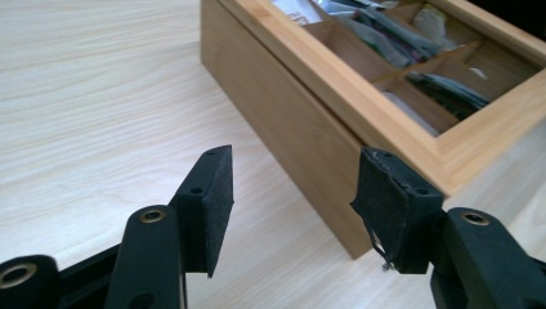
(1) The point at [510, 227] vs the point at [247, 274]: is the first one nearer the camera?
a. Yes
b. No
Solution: b
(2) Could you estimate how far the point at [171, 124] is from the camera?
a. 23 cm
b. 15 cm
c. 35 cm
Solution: a
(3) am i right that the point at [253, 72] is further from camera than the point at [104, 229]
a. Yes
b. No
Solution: a
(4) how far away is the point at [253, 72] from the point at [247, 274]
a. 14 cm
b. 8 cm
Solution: a
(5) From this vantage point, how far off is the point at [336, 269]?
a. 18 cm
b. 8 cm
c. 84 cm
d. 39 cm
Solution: a
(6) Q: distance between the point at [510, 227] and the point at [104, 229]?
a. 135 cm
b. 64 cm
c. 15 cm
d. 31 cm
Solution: d
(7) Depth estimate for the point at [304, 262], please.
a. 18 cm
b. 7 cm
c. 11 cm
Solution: a
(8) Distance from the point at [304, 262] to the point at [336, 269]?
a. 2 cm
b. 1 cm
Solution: a
